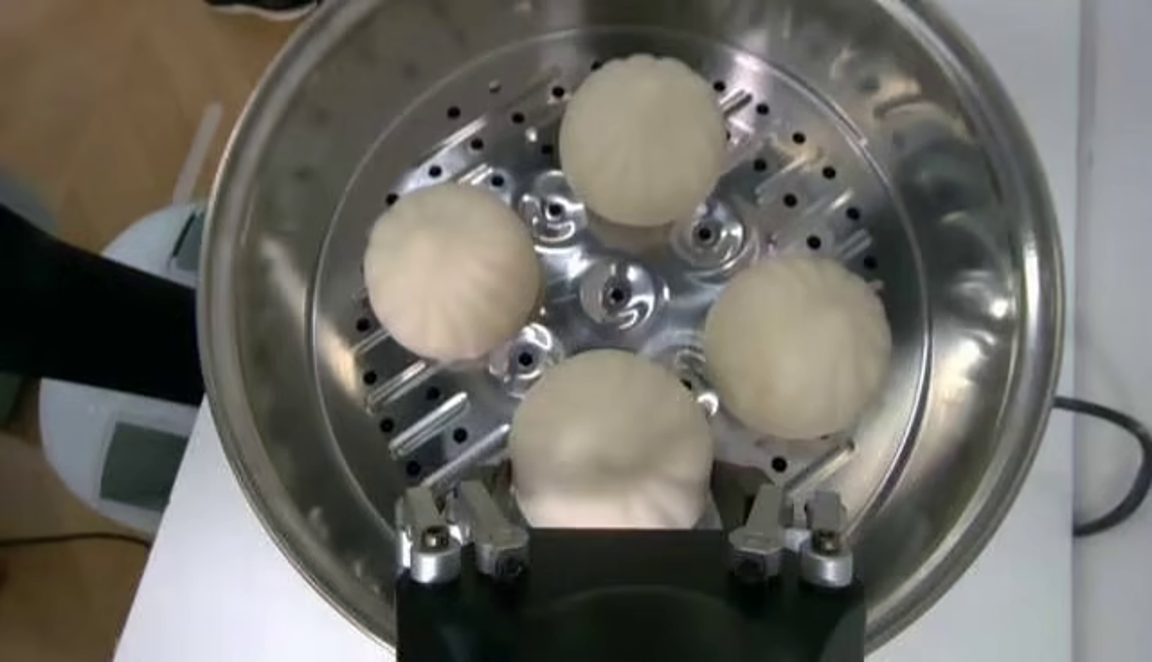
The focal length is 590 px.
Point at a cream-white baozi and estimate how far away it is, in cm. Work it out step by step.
Location: (450, 256)
Edge pixels: (388, 210), (513, 335)
Size in pixels = sqrt((513 - 388)^2 + (335 - 210)^2) = 177 px
Actual size: about 7.2 cm
Distance = focal length * actual size / size in pixels = 590 * 7.2 / 177 = 24.0 cm
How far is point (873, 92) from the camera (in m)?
0.254
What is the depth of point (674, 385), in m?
0.235
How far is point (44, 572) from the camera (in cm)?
113.9
